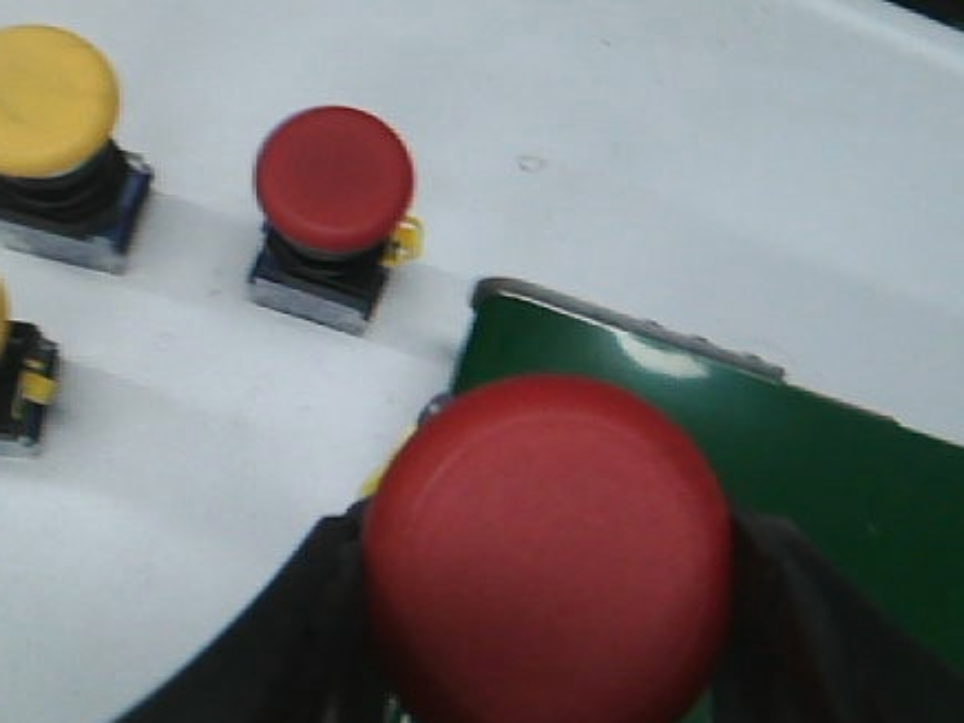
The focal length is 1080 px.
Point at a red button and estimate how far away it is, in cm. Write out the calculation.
Pixel: (547, 533)
Edge pixels: (368, 574), (728, 574)
Size in the image = 728 - 368 = 360 px
Physical size ≈ 3.8 cm
Distance from the camera = focal length × physical size / size in the image = 1080 × 3.8 / 360 = 11.4 cm
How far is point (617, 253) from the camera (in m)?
0.353
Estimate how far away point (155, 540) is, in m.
0.298
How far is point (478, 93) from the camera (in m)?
0.360
